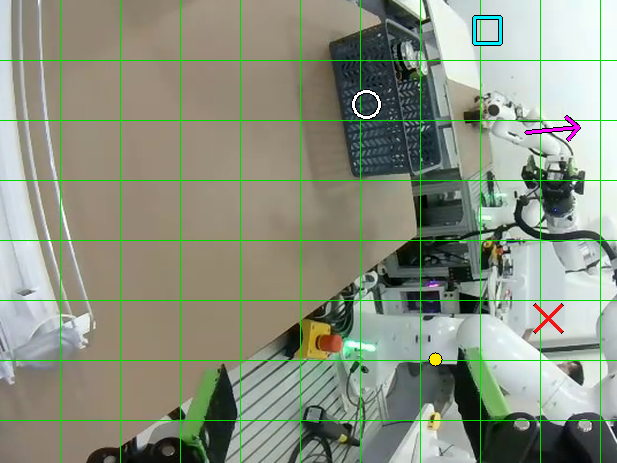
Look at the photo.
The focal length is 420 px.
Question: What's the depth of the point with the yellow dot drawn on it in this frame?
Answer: 0.87 meters

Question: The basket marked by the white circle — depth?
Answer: 0.74 meters

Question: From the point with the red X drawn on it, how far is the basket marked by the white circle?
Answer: 3.05 meters

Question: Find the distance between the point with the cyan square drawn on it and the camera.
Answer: 3.46 meters

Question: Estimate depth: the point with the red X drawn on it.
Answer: 2.98 meters

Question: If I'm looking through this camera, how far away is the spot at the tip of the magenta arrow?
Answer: 3.23 meters

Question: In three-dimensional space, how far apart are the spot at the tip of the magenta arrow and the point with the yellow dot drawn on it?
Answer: 3.47 meters

